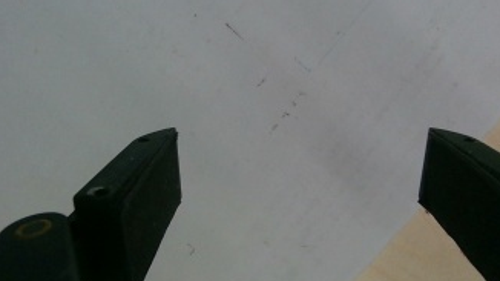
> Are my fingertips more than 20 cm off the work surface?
Nope
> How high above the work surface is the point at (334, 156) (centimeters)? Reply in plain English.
Its height is 0.0 cm.
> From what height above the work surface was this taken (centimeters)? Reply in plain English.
The camera is at 23.3 cm.
